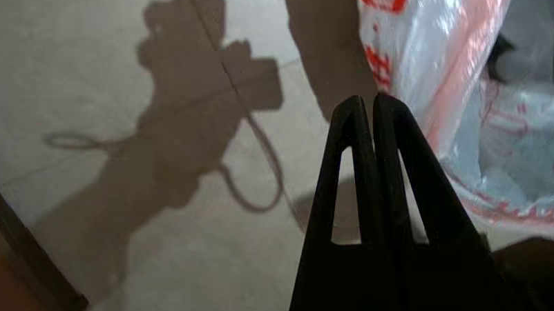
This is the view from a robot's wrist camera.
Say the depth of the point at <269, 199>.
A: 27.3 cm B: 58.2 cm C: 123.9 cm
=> B
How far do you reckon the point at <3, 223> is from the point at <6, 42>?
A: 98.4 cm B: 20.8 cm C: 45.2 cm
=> B
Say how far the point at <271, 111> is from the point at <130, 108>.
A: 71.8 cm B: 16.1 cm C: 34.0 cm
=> B
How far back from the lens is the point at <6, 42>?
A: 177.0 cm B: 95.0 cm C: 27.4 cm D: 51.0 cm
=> D
